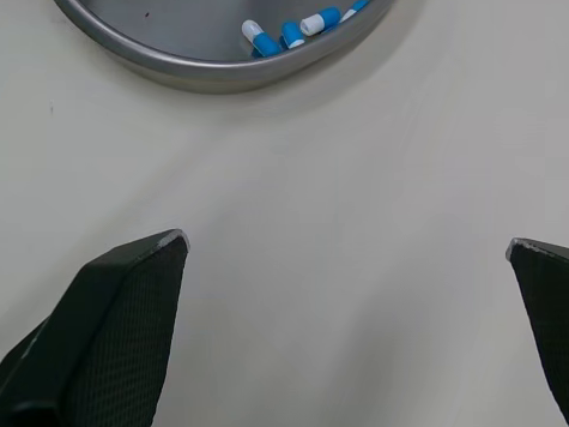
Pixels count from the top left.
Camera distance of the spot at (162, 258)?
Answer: 3.5in
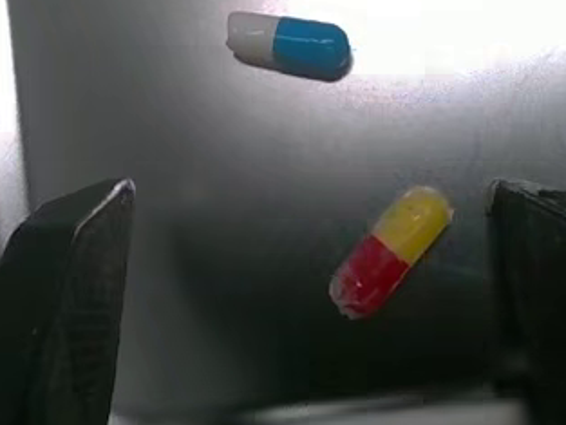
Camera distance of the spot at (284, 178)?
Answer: 4.3in
